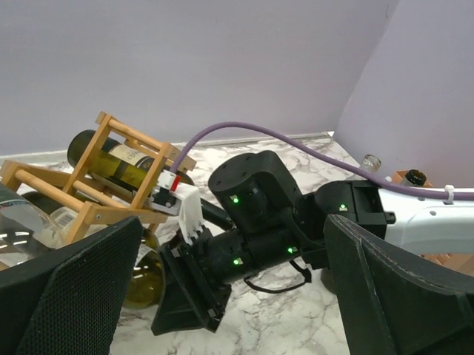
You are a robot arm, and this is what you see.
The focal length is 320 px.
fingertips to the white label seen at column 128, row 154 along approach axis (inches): 11
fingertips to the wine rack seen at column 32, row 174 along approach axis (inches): 7
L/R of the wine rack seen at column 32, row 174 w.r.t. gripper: left
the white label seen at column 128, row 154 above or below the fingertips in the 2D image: above
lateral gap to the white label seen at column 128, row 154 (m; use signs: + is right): -0.18
